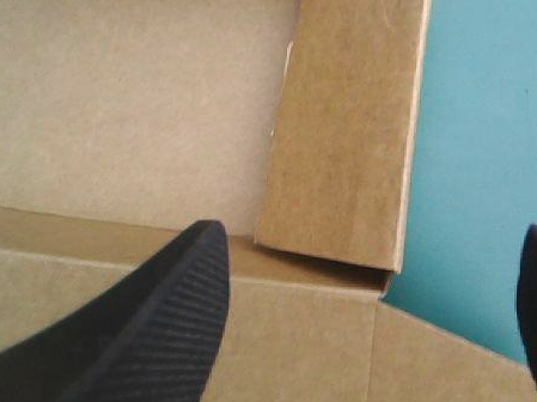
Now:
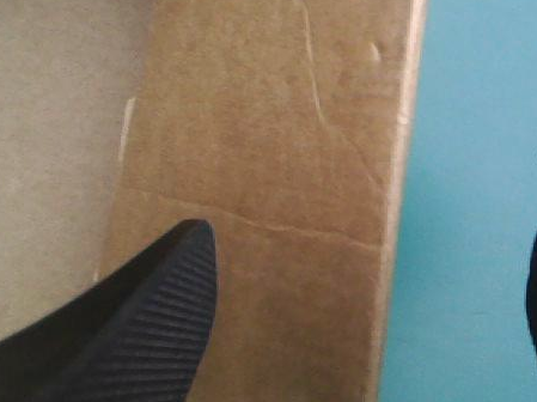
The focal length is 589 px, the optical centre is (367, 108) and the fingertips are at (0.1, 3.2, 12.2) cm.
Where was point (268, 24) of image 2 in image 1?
out of view
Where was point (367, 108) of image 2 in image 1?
[408, 14]
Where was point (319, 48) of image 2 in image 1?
out of view
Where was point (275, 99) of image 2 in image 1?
[366, 23]
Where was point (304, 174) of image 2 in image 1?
[379, 51]
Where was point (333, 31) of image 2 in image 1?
out of view
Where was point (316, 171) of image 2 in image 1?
[385, 48]
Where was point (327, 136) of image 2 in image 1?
[390, 32]
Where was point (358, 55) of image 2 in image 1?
out of view
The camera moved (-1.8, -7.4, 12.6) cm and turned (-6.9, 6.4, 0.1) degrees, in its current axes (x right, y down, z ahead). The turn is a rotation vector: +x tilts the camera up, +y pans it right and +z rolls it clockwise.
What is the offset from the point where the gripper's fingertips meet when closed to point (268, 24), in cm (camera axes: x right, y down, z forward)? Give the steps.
In image 1: out of view, so can't triangulate
Estimated depth: about 13.8 cm
Right of the camera = (x - centre x) * depth / focal length = (268 - 367) * 13.8 / 589 = -2.3 cm
Down from the camera = (y - centre y) * depth / focal length = (24 - 108) * 13.8 / 589 = -2.0 cm
Offset = (right, down, depth) - fingertips = (-2.3, -2.0, 13.8) - (0.1, 3.2, 12.2) = (-2.4, -5.2, 1.6) cm
Between the fingers? no
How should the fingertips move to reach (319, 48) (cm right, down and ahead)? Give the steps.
In image 1: out of view, so can't triangulate
Estimated depth: about 12.9 cm
Right of the camera = (x - centre x) * depth / focal length = (319 - 367) * 12.9 / 589 = -1.1 cm
Down from the camera = (y - centre y) * depth / focal length = (48 - 108) * 12.9 / 589 = -1.3 cm
Offset = (right, down, depth) - fingertips = (-1.1, -1.3, 12.9) - (0.1, 3.2, 12.2) = (-1.2, -4.5, 0.7) cm
Between the fingers? no
